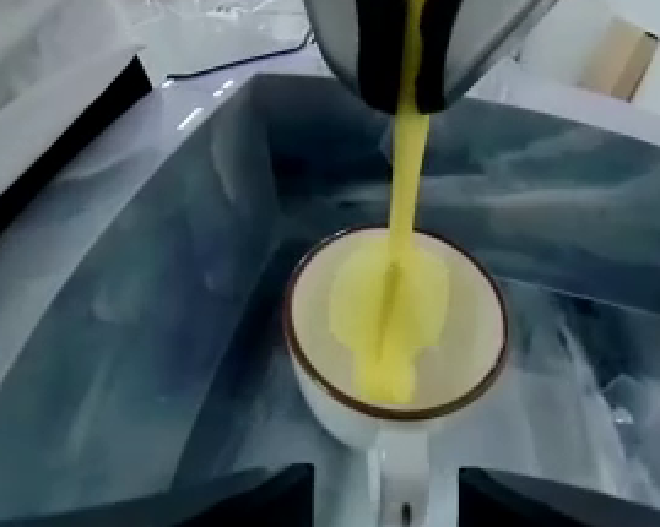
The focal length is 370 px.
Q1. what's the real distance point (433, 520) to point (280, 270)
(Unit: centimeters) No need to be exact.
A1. 18 centimetres.

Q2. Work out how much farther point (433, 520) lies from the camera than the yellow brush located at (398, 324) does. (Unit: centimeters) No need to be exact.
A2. 4 centimetres.

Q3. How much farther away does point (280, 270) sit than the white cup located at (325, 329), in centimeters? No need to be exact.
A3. 14 centimetres.

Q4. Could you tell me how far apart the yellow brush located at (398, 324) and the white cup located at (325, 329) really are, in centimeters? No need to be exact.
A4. 2 centimetres.

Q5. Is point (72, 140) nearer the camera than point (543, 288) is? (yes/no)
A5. Yes.

